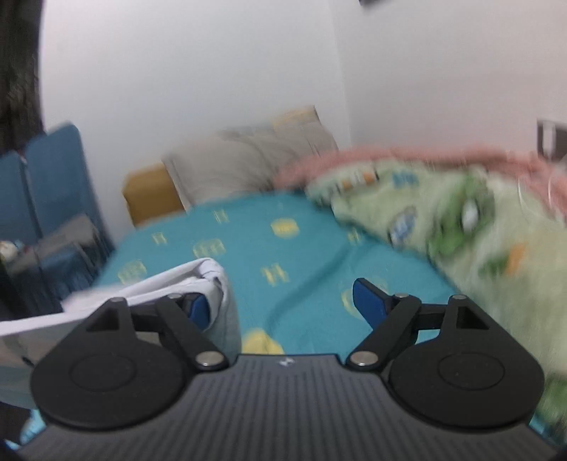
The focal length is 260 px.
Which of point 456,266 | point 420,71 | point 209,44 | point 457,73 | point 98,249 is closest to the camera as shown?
point 456,266

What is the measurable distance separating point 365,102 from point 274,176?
1.793 feet

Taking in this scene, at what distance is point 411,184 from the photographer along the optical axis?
54.0cm

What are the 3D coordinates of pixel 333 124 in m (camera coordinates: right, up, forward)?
(0.222, 0.471, 1.222)

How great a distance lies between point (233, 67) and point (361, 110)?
61.8 cm

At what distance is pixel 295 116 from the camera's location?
1.093 metres

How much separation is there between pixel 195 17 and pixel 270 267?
45.38 inches

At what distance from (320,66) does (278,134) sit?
46.5 centimetres

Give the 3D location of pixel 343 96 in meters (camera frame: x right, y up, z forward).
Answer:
(0.277, 0.619, 1.195)

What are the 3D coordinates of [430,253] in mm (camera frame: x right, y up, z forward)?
(248, -58, 410)

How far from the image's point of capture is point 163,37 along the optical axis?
87.3 centimetres

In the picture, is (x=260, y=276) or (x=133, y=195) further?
(x=133, y=195)

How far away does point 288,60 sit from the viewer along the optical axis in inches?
42.03

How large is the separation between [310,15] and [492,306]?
1.370 m

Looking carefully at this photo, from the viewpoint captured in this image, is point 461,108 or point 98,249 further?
point 98,249

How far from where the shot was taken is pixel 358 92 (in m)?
1.083

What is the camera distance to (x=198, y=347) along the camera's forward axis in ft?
0.198

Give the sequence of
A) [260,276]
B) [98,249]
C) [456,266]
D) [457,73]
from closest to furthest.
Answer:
[456,266] < [260,276] < [457,73] < [98,249]

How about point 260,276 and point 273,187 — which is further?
point 273,187

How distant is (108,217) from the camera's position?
105.2cm

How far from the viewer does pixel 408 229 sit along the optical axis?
0.472 meters

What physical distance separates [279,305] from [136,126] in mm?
1032

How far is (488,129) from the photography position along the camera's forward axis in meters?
0.526
